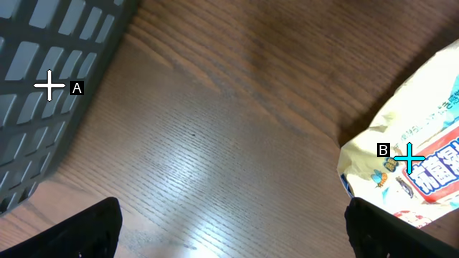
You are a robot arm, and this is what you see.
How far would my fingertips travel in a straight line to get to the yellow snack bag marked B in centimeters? About 21.7cm.
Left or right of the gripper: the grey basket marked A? From what I can see, left.
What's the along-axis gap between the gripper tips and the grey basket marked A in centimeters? Still 9.7cm.
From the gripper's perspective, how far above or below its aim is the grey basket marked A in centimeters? Looks like 2.6cm up.
